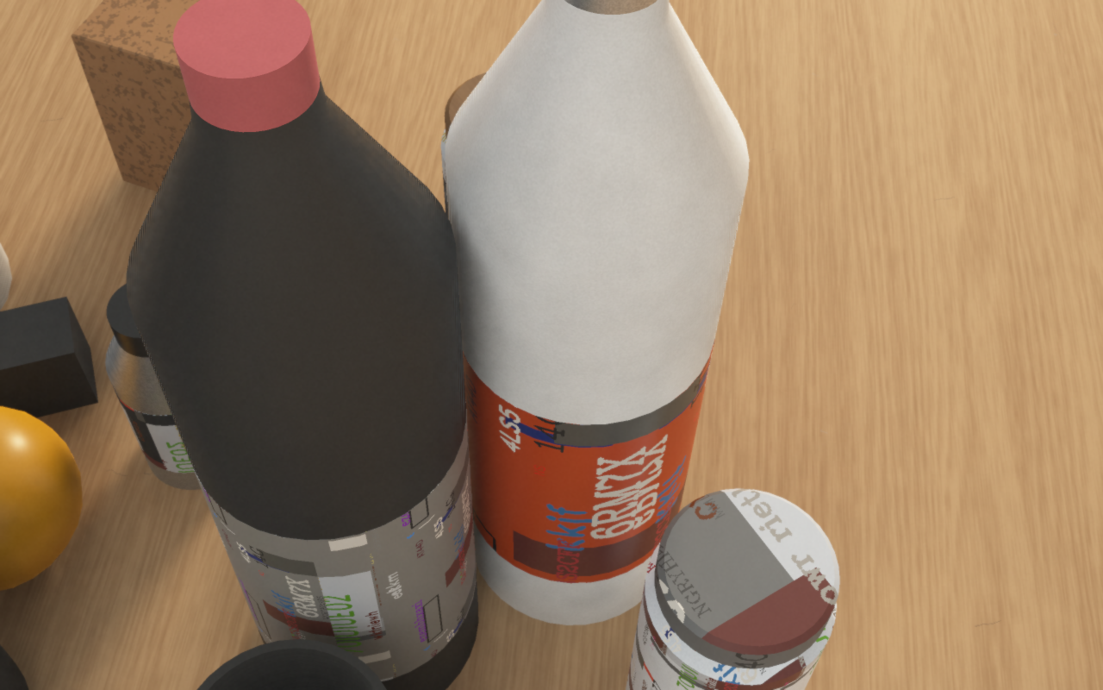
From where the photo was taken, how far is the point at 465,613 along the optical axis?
493 millimetres

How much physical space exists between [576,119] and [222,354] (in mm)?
107

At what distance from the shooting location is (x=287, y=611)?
17.09 inches

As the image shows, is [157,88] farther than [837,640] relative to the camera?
Yes

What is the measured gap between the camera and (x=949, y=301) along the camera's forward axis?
2.104ft

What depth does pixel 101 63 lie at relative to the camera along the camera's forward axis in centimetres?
60.5

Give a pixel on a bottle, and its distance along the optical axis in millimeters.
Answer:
[312,353], 319 millimeters

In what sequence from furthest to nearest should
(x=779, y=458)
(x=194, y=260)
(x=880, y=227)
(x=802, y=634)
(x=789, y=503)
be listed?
(x=880, y=227) → (x=779, y=458) → (x=789, y=503) → (x=802, y=634) → (x=194, y=260)

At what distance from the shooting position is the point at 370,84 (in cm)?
72.4

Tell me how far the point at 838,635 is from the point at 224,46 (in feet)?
1.207

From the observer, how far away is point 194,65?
278mm

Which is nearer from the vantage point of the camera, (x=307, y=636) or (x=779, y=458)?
(x=307, y=636)

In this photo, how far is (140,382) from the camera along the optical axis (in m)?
0.510

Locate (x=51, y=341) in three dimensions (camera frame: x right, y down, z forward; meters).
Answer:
(-0.219, -0.001, 0.567)

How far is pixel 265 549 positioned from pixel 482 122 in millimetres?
148

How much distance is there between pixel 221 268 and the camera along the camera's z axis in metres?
0.309

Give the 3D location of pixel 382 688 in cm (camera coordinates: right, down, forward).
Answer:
(-5.3, 10.7, 40.2)

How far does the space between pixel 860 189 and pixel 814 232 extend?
4.1cm
